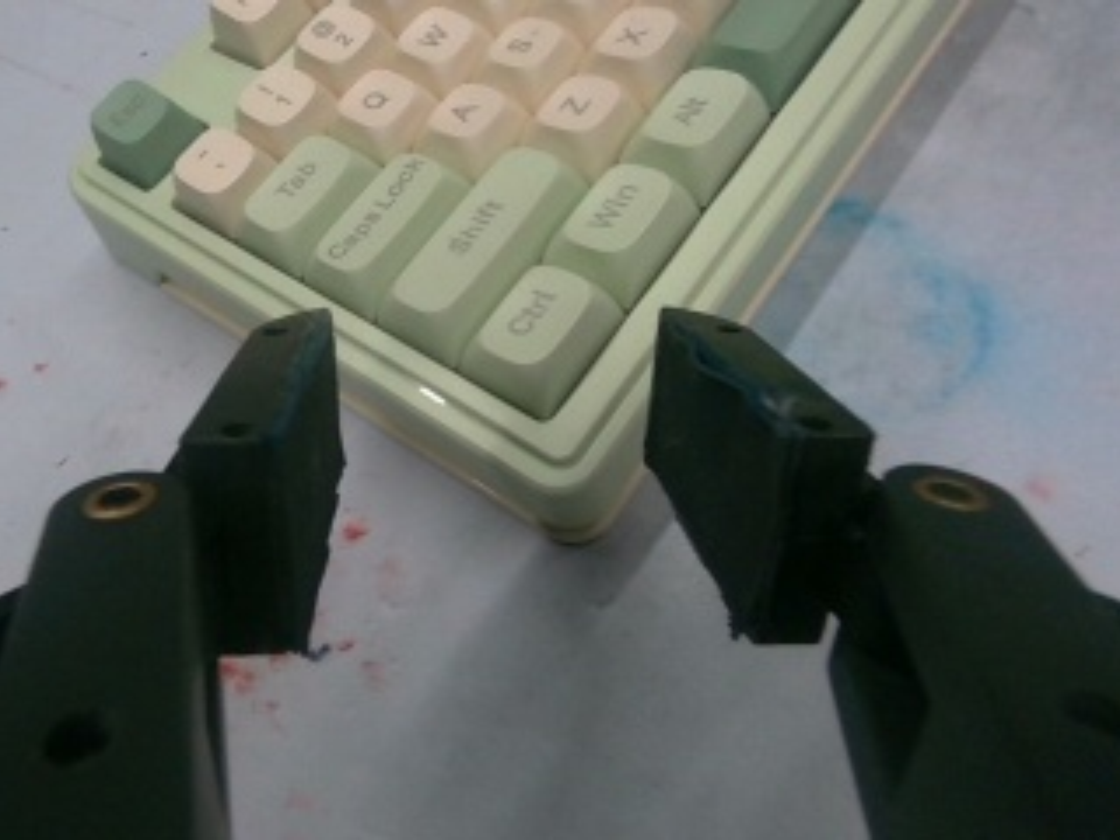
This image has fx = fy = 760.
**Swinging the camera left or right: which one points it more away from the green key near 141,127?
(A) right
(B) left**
(A) right

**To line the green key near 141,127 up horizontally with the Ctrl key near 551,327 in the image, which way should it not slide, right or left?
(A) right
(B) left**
(B) left

